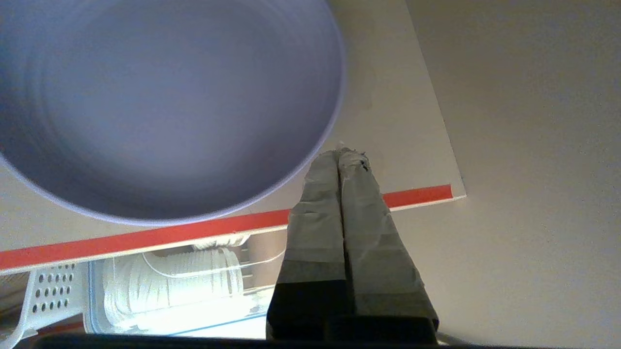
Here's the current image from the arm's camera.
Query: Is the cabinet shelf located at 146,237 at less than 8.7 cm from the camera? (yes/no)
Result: no
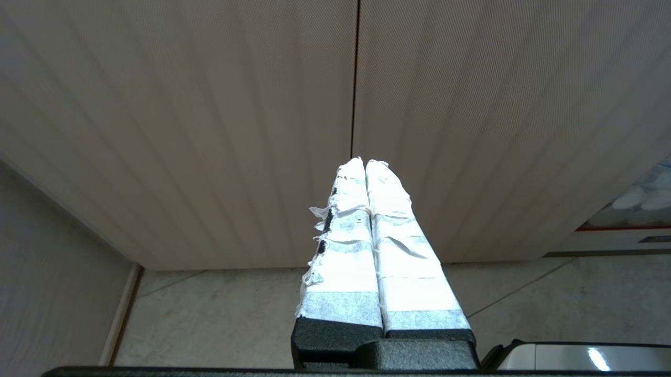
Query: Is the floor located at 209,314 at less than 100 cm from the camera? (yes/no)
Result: yes
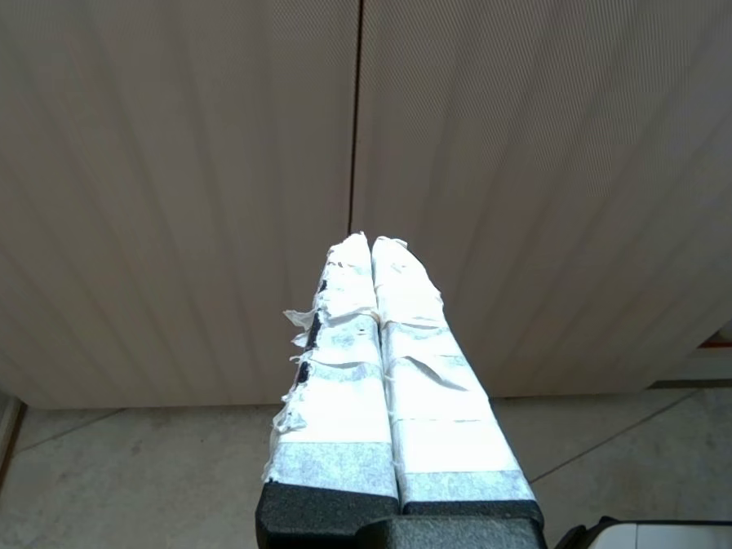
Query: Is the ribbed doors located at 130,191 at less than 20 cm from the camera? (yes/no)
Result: no
